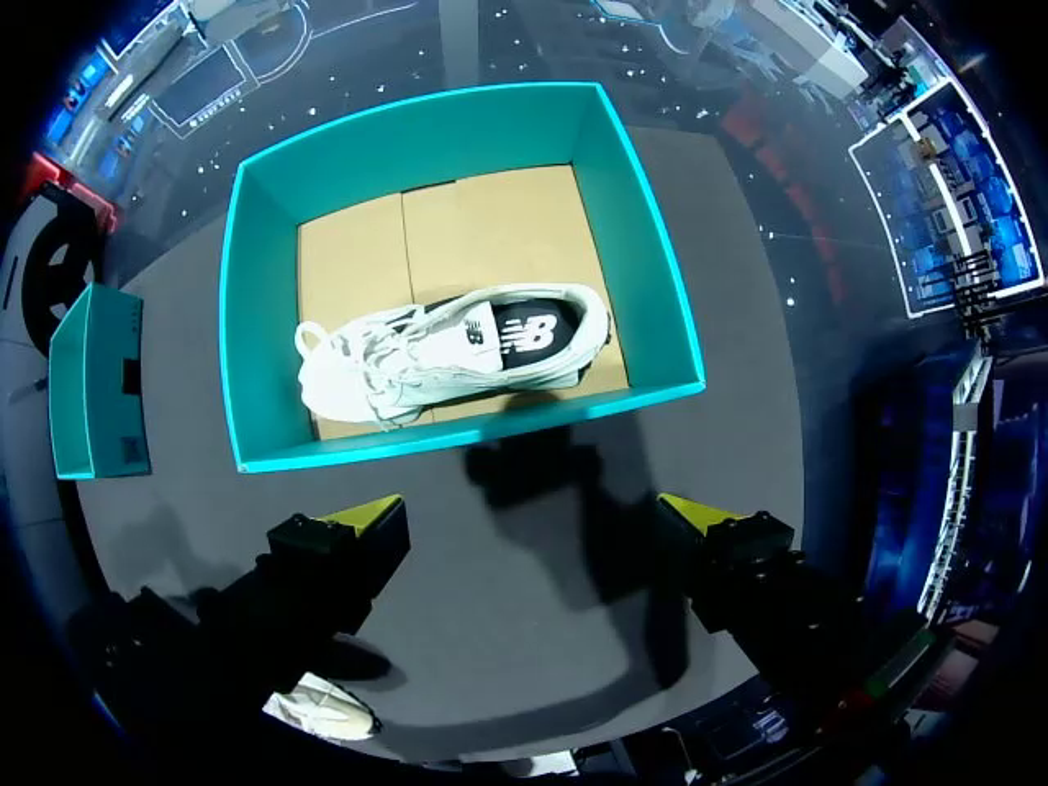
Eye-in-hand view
In OpenGL-style texture coordinates with v = 0 at the bottom of the image, which has the greater v, the shoebox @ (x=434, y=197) or the white sneaker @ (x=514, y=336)? Return JSON. -> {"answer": "the shoebox"}
Suppose the gripper picks items starting from the bottom of the frame and working up. Which of the shoebox or the white tongue does it pick first? Return JSON. -> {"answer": "the white tongue"}
